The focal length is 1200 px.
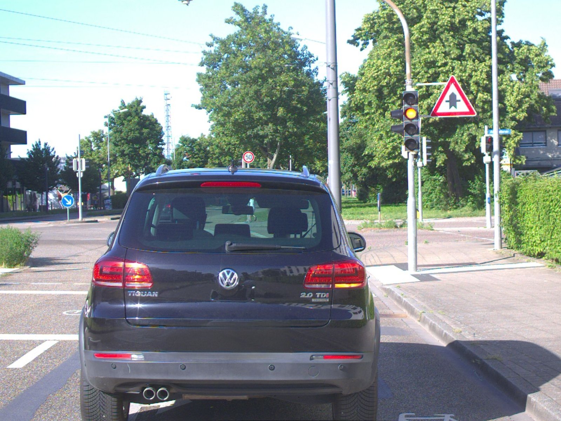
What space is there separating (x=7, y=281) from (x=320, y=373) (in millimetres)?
14526

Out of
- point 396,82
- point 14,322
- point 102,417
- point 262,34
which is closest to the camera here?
point 102,417

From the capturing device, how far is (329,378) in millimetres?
6759

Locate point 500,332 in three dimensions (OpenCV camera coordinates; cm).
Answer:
(224, 122, 1217)

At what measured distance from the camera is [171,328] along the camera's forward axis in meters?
6.82

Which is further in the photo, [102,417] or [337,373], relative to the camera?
[102,417]

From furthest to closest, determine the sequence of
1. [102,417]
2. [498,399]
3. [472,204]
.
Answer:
[472,204], [498,399], [102,417]

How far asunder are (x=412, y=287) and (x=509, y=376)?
8.50 metres

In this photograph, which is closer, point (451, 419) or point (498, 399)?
point (451, 419)

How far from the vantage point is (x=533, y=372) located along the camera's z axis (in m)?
9.55

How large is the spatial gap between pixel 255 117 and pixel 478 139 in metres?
21.3

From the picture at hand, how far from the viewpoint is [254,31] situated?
7058 cm

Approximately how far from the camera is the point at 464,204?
2122 inches

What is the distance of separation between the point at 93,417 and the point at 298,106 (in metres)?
62.1

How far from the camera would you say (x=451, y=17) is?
51416mm

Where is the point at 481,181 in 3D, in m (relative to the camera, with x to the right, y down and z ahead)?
(8.76, -1.26, 52.40)

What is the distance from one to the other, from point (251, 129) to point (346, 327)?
63771 mm

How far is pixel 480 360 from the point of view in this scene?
414 inches

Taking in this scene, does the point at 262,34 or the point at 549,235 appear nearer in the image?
the point at 549,235

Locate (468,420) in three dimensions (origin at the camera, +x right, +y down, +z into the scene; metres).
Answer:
(1.26, 1.40, 8.07)

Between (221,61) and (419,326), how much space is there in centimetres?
5773

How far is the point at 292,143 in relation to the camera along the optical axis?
71.1m

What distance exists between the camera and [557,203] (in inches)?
840
